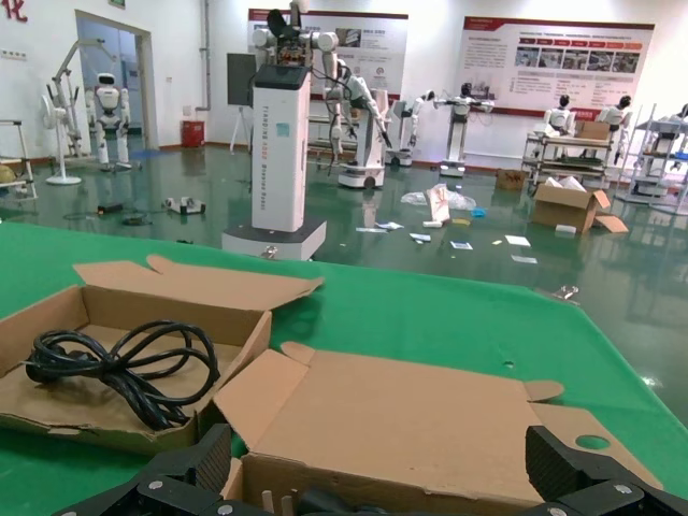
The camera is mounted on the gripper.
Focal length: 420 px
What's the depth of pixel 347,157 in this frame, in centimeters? ~560.2 cm.
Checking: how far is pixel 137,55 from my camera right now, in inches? ~239.4 in.
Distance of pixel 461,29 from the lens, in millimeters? ~6189 mm.
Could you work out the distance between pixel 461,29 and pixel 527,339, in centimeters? ~678.9 cm.
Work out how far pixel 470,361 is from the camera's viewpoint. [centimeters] ~51.4 cm.
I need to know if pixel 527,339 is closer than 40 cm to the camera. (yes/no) No.
